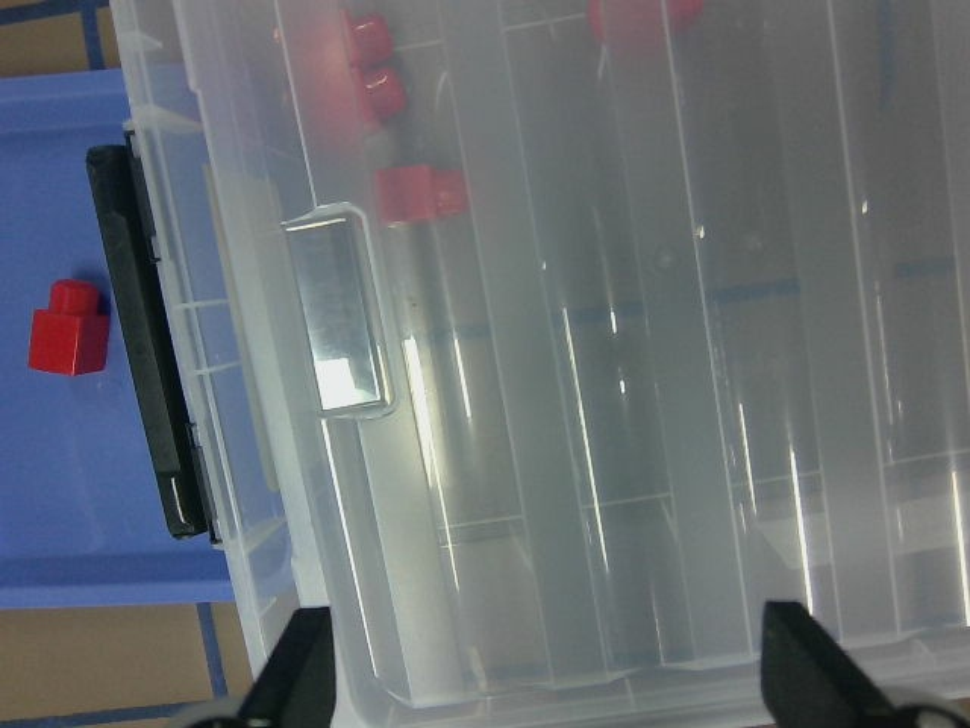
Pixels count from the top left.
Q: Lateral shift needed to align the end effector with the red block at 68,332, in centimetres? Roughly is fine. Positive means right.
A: -27
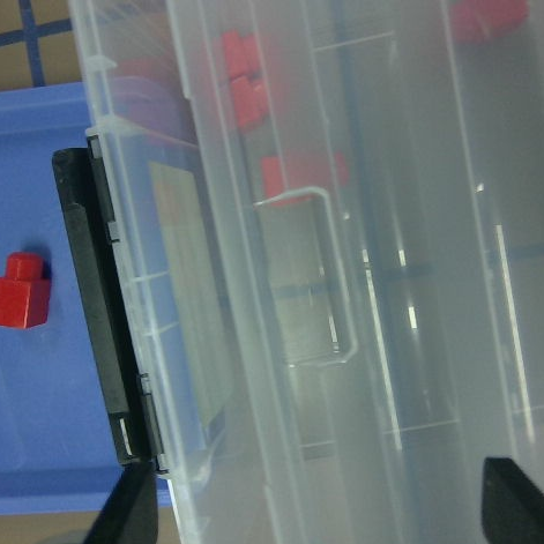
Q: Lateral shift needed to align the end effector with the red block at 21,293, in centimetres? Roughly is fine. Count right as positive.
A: -21
